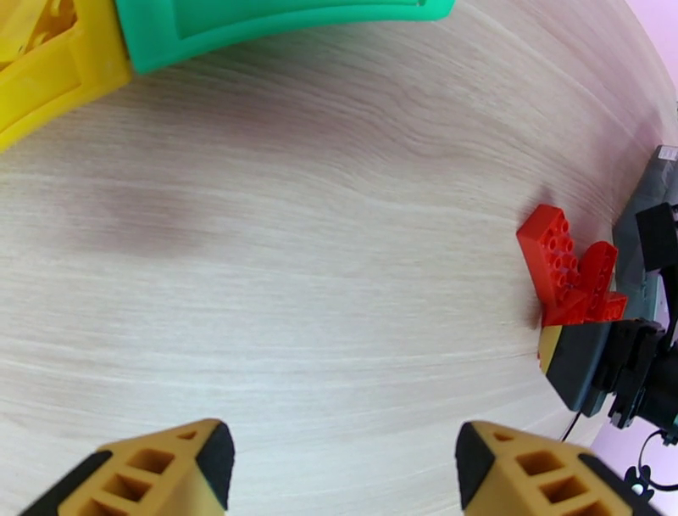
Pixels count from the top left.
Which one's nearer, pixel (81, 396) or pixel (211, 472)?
Pixel (211, 472)
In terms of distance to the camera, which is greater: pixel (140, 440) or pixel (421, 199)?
Pixel (421, 199)
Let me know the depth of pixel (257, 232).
5.6 in
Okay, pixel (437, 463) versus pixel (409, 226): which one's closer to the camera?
Pixel (409, 226)
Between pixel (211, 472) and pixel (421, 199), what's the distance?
5.7 in
